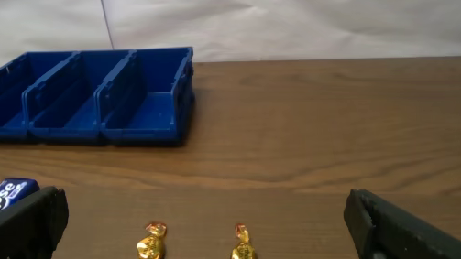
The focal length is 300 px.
Prompt: In normalised coordinates running from -1 at the left edge to +1 at the right edge, is the blue packet at x=16, y=188's horizontal coordinate positive or negative?
Response: negative

Prompt: If someone blew on the blue tray at x=112, y=96 from the side facing away from the middle of the photo, which way would it drift in the image, left or right?
Response: right

